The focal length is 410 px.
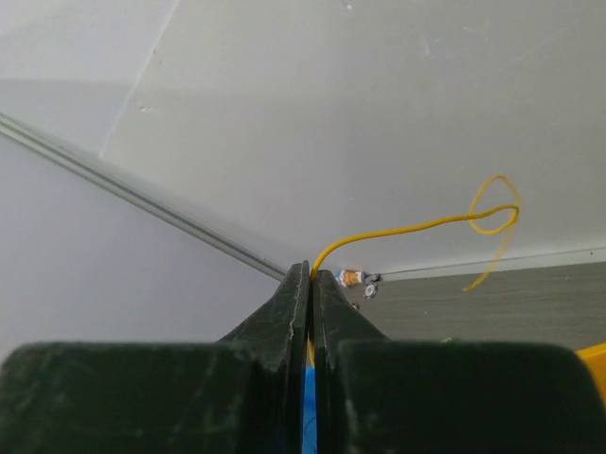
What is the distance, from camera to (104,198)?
938 mm

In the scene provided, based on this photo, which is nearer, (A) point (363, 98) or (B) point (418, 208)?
(A) point (363, 98)

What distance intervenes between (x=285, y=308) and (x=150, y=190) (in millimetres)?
907

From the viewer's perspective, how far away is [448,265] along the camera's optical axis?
2.424 ft

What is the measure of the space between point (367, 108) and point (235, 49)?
0.162 meters

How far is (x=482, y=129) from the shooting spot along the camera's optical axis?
0.431 metres

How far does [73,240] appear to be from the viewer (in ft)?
2.916

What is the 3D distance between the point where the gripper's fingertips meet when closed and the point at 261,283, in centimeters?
97.4

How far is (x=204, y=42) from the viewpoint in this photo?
0.465 metres

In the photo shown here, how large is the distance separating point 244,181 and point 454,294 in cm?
41.6

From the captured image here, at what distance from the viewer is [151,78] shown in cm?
56.5

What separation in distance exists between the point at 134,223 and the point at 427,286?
665 millimetres

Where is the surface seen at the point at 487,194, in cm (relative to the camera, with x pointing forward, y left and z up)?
(52.4, -24.1, 4.3)

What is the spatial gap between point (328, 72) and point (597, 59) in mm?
245

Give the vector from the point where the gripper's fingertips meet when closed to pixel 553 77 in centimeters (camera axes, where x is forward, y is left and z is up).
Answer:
(19.9, -21.7, 14.9)

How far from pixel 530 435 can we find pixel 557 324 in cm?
60.3

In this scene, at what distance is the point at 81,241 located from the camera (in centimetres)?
89.7

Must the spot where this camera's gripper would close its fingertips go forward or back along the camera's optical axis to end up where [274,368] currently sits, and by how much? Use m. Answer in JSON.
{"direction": "back", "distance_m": 0.106}

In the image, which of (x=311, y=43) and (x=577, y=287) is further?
(x=577, y=287)

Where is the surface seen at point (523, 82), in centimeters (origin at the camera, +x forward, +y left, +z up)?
(36.4, -20.1, 13.2)

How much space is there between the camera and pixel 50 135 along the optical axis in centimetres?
85.7

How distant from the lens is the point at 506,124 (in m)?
0.413

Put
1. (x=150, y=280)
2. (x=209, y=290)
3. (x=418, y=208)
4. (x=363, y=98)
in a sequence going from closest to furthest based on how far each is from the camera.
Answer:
(x=363, y=98)
(x=418, y=208)
(x=150, y=280)
(x=209, y=290)

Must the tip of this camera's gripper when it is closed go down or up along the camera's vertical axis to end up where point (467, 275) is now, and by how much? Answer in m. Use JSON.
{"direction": "down", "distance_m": 0.066}

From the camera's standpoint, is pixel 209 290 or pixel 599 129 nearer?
pixel 599 129

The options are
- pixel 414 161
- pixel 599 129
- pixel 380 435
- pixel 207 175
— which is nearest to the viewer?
pixel 380 435

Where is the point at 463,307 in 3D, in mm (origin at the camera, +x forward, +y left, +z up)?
(663, -265, -133)
